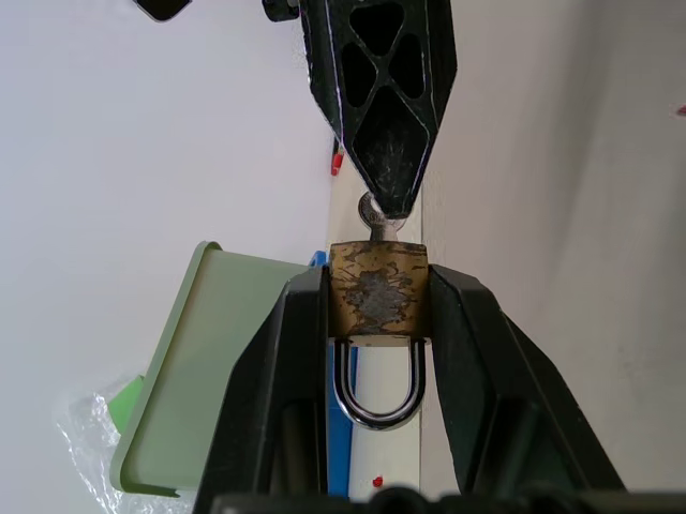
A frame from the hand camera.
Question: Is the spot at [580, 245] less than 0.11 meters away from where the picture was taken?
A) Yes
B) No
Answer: B) No

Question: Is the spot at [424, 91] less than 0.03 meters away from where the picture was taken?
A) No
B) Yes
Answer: A) No

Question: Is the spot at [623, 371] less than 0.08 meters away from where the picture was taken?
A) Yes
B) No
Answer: B) No

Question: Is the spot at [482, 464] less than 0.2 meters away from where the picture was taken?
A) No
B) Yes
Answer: B) Yes

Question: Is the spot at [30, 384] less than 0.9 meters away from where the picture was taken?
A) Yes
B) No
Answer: A) Yes

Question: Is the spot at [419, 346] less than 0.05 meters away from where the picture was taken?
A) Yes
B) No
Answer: B) No

